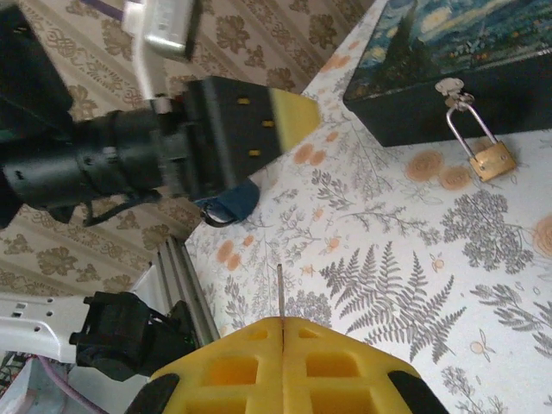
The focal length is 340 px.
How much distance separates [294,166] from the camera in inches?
21.27

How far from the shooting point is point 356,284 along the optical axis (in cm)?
34.4

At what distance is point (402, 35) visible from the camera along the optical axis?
14.23 inches

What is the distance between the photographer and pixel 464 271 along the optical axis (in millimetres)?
277

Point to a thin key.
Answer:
[280, 293]

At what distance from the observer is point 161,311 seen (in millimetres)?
578

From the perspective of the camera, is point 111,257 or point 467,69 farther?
point 111,257

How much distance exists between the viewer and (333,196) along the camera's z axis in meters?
0.438

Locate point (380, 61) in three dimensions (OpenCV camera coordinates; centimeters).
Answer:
(11.2, -15.8, 36.5)

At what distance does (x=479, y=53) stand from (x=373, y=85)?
0.103m

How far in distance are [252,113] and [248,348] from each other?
0.427 ft

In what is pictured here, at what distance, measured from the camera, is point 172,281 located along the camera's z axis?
62.3cm

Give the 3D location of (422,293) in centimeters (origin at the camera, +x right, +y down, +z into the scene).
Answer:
(12.5, 7.6, 29.2)

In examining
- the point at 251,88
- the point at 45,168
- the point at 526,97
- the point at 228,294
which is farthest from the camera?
the point at 228,294

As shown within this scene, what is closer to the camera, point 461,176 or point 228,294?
point 461,176

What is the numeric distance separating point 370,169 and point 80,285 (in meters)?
0.636

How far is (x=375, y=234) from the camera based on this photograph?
0.360 metres

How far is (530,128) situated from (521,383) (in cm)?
21.0
